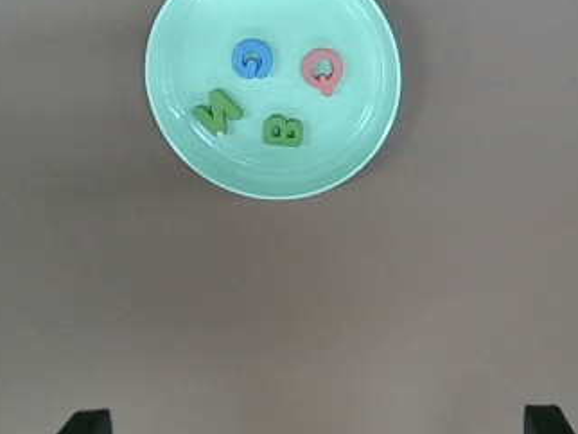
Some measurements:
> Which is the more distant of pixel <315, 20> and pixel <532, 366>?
pixel <532, 366>
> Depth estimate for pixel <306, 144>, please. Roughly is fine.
577 millimetres
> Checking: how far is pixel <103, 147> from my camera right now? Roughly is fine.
602 millimetres
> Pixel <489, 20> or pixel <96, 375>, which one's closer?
pixel <489, 20>
